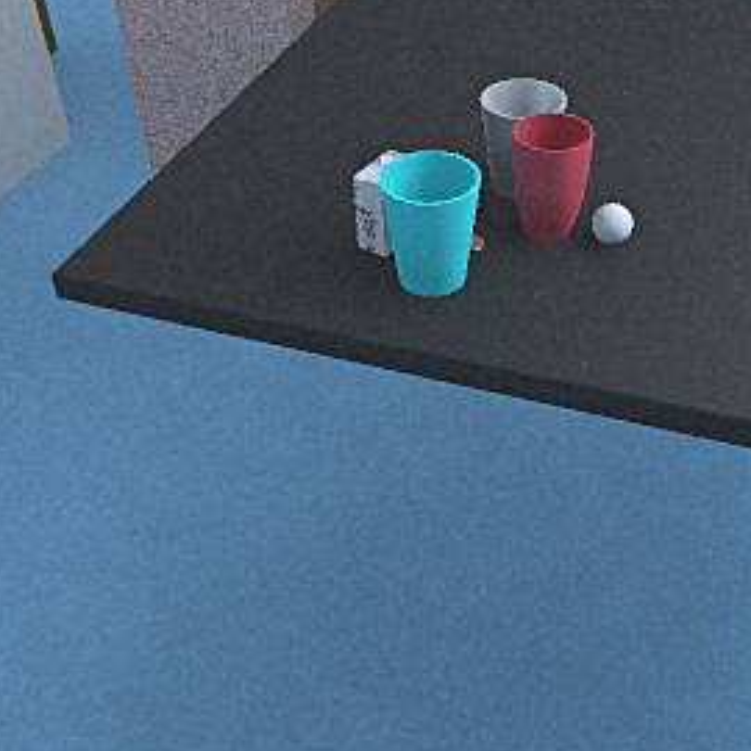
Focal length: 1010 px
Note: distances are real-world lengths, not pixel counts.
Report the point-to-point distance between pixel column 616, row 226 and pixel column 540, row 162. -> around 9.5 centimeters
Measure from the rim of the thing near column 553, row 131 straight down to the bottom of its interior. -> around 9.5 centimeters
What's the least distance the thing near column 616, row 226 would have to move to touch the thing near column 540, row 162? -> around 1.4 centimeters
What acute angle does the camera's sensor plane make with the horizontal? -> around 47°
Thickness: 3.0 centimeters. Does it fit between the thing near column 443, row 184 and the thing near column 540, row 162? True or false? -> true
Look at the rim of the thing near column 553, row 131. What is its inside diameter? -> around 6.6 centimeters
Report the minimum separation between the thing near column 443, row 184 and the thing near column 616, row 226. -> around 12.0 centimeters
